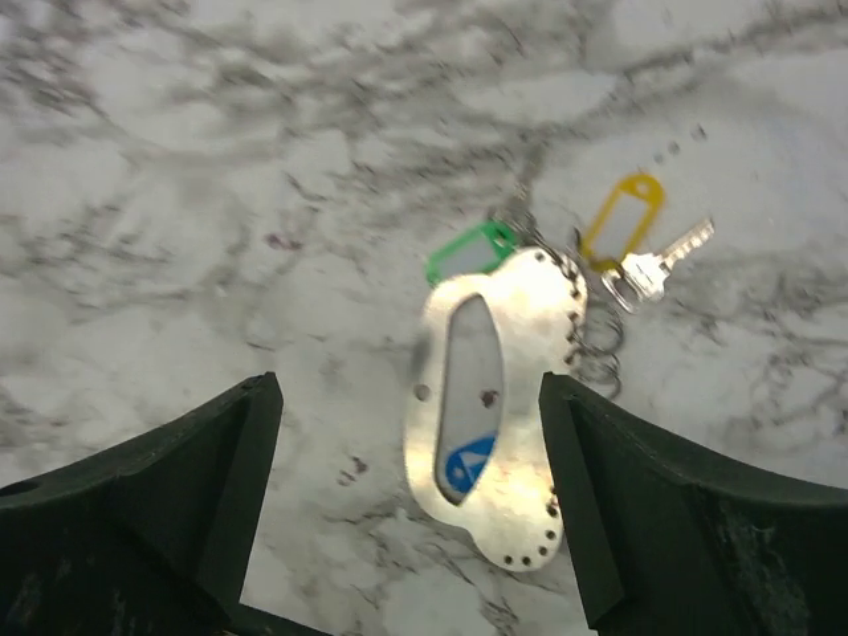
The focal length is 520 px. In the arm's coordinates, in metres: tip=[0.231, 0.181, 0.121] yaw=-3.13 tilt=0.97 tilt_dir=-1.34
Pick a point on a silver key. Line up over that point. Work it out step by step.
Silver key: at (663, 265)
Spot straight below the gripper: (488, 375)
Gap right in the picture: about 0.082 m
Gap up in the picture: about 0.049 m
Picture right, in the arm's axes = (cos(yaw), sin(yaw)) = (cos(-3.13), sin(-3.13)) = (-1.000, -0.012)
Picture up, in the arm's axes = (-sin(yaw), cos(yaw)) = (0.012, -1.000)
Move = gap right * picture right + gap up * picture up = 0.082 * (-1.000, -0.012) + 0.049 * (0.012, -1.000) = (-0.081, -0.050) m
Goal = tip + move = (0.231, 0.181) + (-0.081, -0.050) = (0.150, 0.131) m
Distance to move = sqrt((-0.081)^2 + (-0.050)^2) = 0.095 m
Lined up already (within 0.02 m)? 0.095 >= 0.02, so no
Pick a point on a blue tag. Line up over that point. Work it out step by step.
Blue tag: at (467, 467)
Spot straight below the gripper: (488, 375)
Gap right in the picture: about -0.012 m
Gap up in the picture: about -0.045 m
Picture right, in the arm's axes = (cos(yaw), sin(yaw)) = (cos(-3.13), sin(-3.13)) = (-1.000, -0.012)
Picture up, in the arm's axes = (-sin(yaw), cos(yaw)) = (0.012, -1.000)
Move = gap right * picture right + gap up * picture up = -0.012 * (-1.000, -0.012) + (-0.045) * (0.012, -1.000) = (0.011, 0.045) m
Goal = tip + move = (0.231, 0.181) + (0.011, 0.045) = (0.242, 0.226) m
Distance to move = sqrt(0.011^2 + 0.045^2) = 0.046 m
Lined up already (within 0.02 m)? 0.046 >= 0.02, so no
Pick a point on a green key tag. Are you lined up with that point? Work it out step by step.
Green key tag: at (467, 252)
Spot straight below the gripper: (488, 375)
Gap right in the picture: about -0.009 m
Gap up in the picture: about 0.062 m
Picture right, in the arm's axes = (cos(yaw), sin(yaw)) = (cos(-3.13), sin(-3.13)) = (-1.000, -0.012)
Picture up, in the arm's axes = (-sin(yaw), cos(yaw)) = (0.012, -1.000)
Move = gap right * picture right + gap up * picture up = -0.009 * (-1.000, -0.012) + 0.062 * (0.012, -1.000) = (0.010, -0.062) m
Goal = tip + move = (0.231, 0.181) + (0.010, -0.062) = (0.241, 0.119) m
Distance to move = sqrt(0.010^2 + (-0.062)^2) = 0.063 m
Lined up (within 0.02 m)? 0.063 >= 0.02, so no
